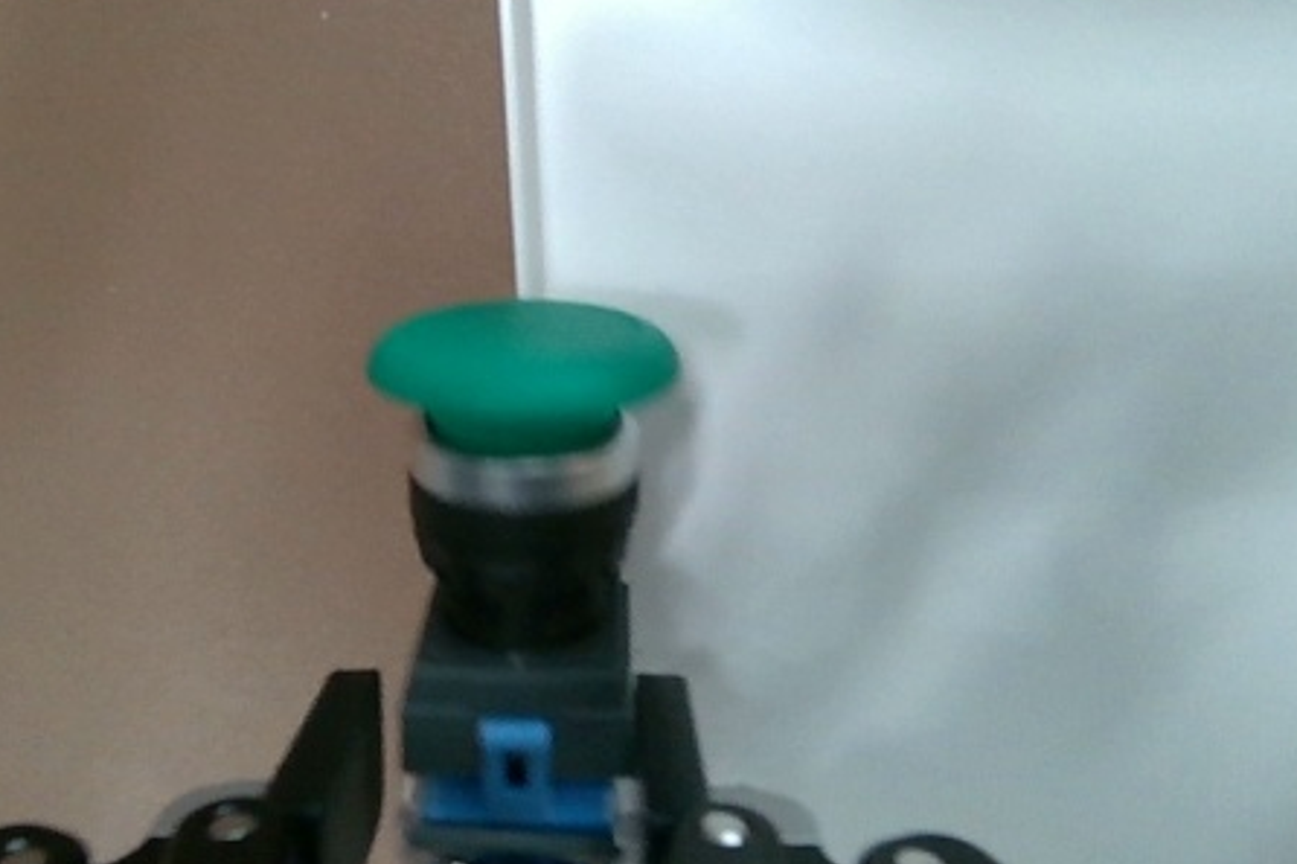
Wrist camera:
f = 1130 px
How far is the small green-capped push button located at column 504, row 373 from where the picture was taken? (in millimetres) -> 130 millimetres.
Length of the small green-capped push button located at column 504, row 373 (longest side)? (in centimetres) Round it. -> 4 centimetres.
